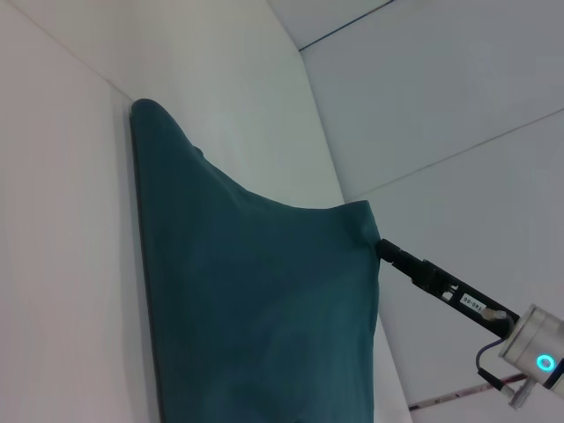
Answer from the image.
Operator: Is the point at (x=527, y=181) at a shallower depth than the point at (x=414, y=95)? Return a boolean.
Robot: True
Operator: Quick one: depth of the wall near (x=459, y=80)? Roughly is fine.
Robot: Roughly 40 inches.
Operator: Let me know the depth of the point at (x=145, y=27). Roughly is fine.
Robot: Roughly 19 inches.
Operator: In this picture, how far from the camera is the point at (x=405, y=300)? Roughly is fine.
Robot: Roughly 36 inches.
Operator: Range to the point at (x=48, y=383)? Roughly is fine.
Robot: Roughly 10 inches.
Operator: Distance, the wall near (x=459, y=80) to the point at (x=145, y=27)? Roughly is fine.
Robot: Roughly 28 inches.
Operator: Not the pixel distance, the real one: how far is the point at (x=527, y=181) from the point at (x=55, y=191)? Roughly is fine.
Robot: Roughly 32 inches.
